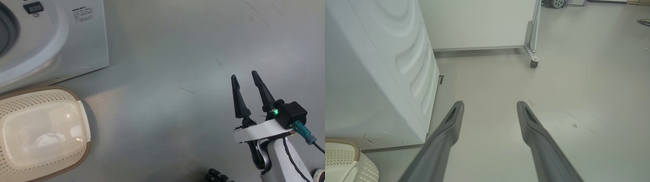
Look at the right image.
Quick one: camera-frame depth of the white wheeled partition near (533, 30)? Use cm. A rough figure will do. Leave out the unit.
92
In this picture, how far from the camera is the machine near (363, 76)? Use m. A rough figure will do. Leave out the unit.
0.26
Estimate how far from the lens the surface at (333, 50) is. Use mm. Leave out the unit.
217
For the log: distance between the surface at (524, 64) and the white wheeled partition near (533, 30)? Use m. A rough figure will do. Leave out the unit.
0.23
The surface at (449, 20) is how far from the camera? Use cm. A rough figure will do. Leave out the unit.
80
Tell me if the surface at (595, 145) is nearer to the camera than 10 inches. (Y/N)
N
